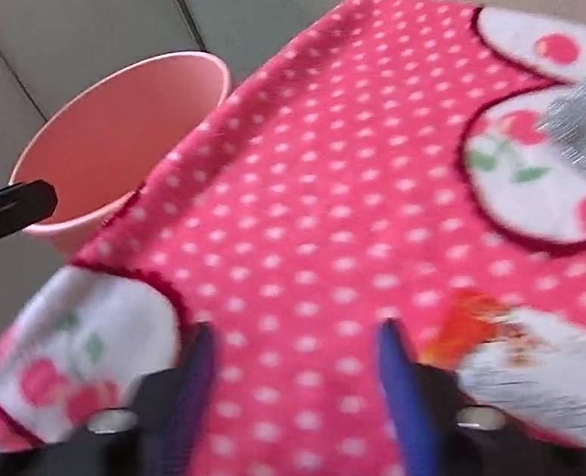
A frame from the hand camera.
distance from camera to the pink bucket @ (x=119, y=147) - 464 mm
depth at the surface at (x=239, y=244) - 237 mm
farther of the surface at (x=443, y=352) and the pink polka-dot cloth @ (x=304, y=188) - The pink polka-dot cloth @ (x=304, y=188)
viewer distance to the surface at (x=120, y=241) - 247 mm
